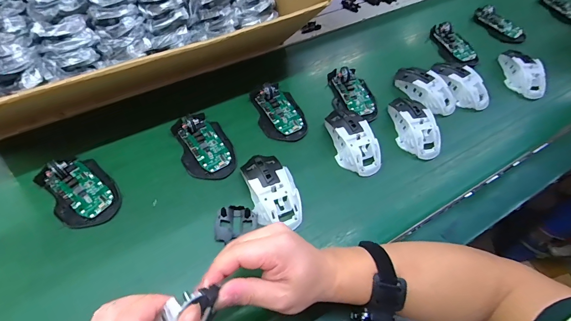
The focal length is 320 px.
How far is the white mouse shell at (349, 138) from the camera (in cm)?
49.6
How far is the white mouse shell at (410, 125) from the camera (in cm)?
52.5
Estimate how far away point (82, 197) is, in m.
0.405
